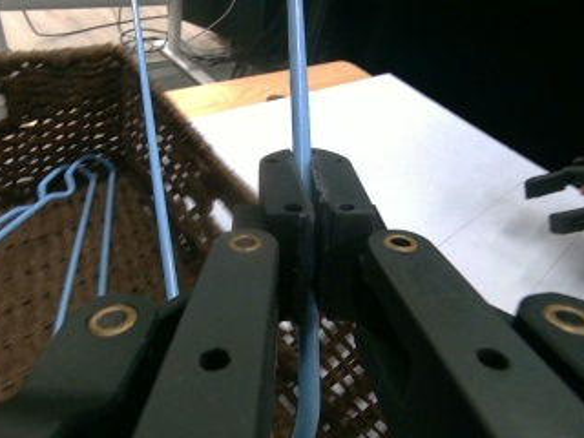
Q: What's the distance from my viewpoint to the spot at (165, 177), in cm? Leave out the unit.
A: 31.0
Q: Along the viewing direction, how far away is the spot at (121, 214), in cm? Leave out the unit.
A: 33.7
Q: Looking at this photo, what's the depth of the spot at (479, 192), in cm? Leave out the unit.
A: 52.0
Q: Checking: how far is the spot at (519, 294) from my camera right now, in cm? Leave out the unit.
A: 40.3
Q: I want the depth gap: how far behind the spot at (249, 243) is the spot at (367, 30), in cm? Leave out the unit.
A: 142.8
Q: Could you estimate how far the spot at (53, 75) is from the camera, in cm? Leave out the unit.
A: 28.7
